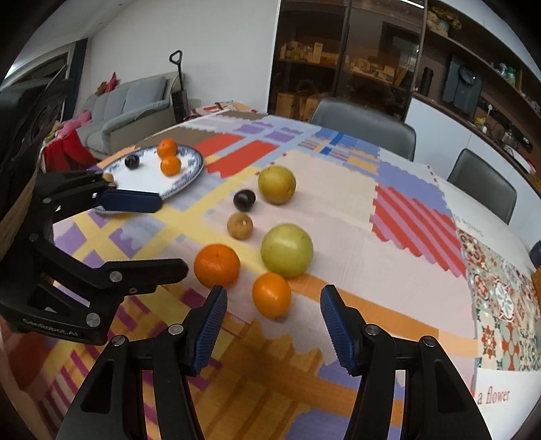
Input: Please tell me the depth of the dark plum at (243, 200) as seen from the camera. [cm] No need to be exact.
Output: 24 centimetres
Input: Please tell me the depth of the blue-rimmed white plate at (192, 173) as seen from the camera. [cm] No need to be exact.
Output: 29 centimetres
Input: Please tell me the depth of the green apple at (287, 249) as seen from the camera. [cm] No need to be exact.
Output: 17 centimetres
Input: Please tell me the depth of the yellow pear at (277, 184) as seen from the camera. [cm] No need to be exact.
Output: 24 centimetres
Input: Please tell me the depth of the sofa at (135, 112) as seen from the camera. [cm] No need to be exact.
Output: 131 centimetres
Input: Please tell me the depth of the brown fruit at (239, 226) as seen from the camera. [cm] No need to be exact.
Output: 21 centimetres
